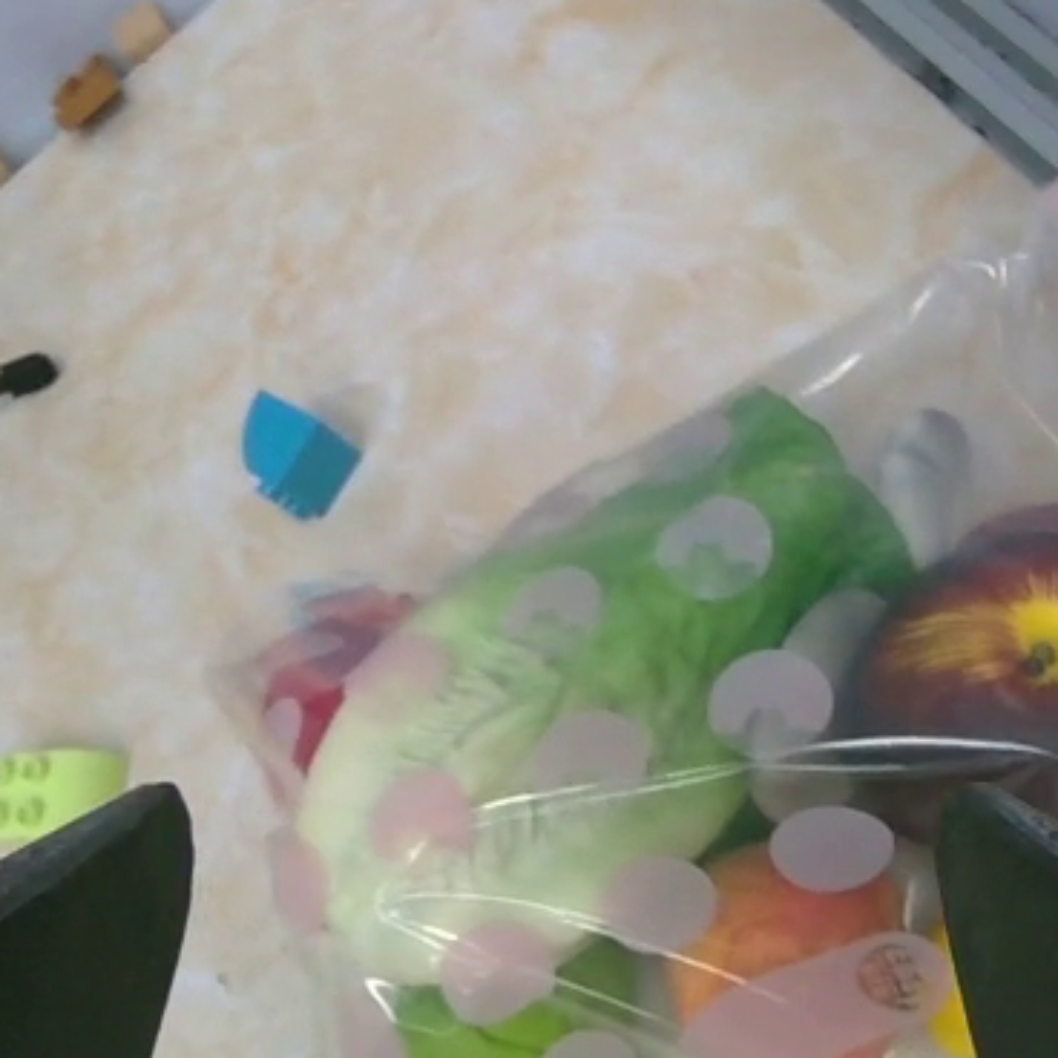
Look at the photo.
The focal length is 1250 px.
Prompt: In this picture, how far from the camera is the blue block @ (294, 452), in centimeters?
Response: Close to 44.0 cm.

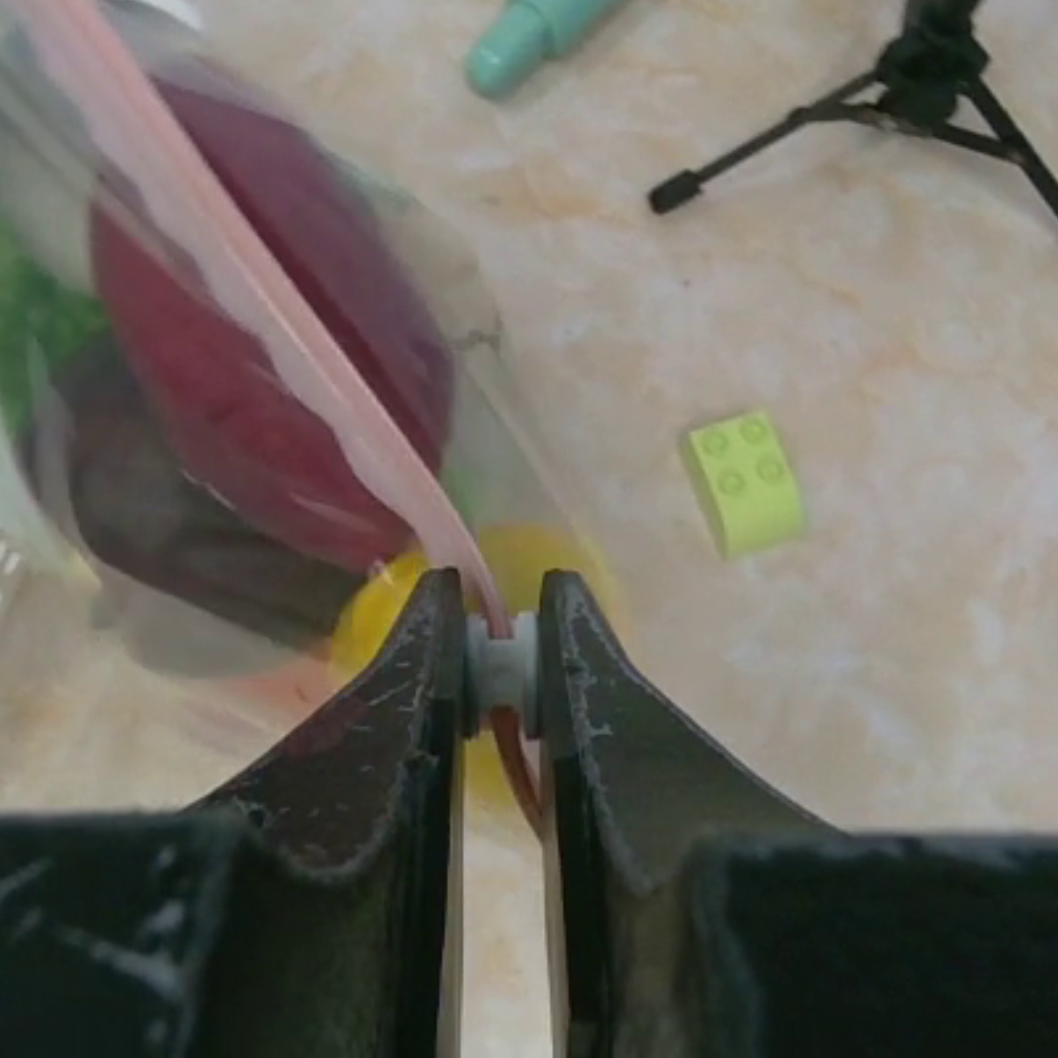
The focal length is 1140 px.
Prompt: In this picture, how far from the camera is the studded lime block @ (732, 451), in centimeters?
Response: Close to 42.7 cm.

